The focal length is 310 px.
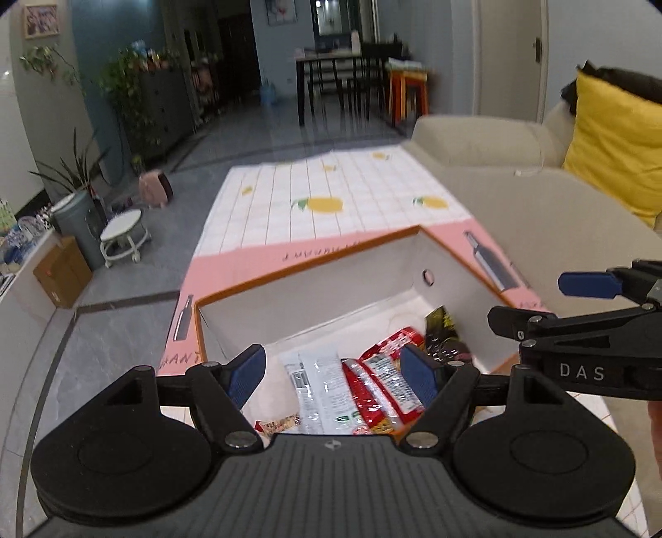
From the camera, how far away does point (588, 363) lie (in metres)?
0.082

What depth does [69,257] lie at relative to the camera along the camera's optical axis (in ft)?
3.518

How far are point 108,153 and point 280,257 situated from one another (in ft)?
8.089

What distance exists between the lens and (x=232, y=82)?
4452 millimetres

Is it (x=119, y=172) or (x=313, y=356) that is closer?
(x=313, y=356)

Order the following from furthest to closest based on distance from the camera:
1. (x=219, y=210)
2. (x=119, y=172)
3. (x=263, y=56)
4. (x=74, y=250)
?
(x=263, y=56) → (x=119, y=172) → (x=74, y=250) → (x=219, y=210)

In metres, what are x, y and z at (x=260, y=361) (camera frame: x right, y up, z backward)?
(-0.032, -0.037, -0.129)

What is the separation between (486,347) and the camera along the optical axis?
324 mm

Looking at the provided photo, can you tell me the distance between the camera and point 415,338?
1.175 ft

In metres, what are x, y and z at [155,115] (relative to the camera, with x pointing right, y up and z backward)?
(-1.628, 1.487, -2.217)

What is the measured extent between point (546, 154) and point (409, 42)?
2.446 metres

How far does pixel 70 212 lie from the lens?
1.067 metres

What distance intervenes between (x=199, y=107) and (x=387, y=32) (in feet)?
8.768

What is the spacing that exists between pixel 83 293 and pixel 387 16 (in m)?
3.964

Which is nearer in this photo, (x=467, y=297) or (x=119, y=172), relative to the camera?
(x=467, y=297)

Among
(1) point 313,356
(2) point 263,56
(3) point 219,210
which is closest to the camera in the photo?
(1) point 313,356

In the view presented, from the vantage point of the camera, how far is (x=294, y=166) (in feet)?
2.858

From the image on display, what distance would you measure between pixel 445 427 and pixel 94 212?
5.726 ft

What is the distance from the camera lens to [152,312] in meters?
1.009

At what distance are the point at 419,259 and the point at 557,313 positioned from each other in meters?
0.253

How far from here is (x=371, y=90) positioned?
331.9cm

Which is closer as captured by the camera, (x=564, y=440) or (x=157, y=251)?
(x=564, y=440)

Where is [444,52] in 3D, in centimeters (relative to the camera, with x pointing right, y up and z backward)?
(89.0, 178.7, -186.1)
